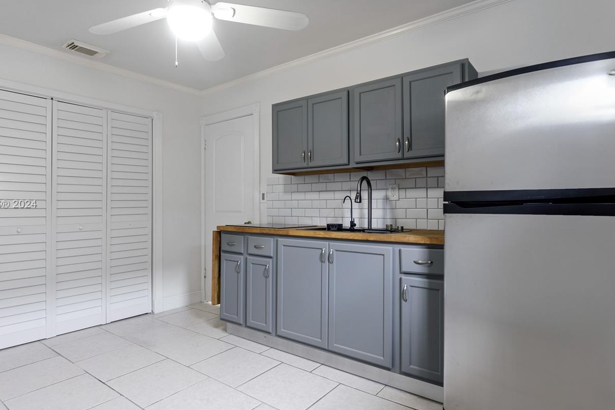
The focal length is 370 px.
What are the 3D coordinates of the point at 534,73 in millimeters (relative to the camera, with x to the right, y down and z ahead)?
(1007, -587, 1721)

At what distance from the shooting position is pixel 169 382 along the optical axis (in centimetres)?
242

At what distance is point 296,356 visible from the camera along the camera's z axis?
9.56 feet

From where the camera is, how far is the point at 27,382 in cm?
237

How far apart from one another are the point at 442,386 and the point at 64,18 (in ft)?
12.1

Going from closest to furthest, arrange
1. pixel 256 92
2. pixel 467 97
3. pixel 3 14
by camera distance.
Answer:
1. pixel 467 97
2. pixel 3 14
3. pixel 256 92

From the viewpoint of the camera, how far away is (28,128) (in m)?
3.11

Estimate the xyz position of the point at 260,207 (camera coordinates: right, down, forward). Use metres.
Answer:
(-0.52, 0.02, 3.99)

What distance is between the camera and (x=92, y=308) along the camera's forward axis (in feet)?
11.6

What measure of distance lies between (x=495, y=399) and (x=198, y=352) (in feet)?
6.96

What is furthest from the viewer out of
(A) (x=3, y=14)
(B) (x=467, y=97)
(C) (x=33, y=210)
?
(C) (x=33, y=210)

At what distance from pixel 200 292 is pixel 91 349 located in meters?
1.64

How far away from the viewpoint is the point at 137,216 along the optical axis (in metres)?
3.92

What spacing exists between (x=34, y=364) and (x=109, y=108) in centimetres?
245

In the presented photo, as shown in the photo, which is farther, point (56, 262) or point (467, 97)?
point (56, 262)

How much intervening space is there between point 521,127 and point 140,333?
11.2 ft

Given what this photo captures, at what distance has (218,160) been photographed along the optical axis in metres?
4.42

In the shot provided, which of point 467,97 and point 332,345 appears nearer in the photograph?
point 467,97

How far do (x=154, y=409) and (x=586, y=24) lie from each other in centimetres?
348

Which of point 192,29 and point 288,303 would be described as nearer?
point 192,29

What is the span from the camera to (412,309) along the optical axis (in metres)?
2.32

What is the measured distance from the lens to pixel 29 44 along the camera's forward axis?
3088 millimetres

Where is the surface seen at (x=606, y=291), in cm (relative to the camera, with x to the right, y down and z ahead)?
(120, 35, 157)
